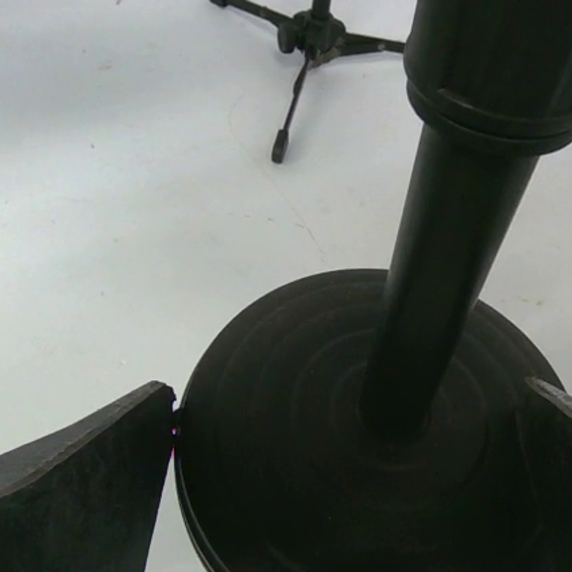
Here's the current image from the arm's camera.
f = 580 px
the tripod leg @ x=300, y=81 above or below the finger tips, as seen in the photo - above
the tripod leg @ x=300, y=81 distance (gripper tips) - 355 millimeters
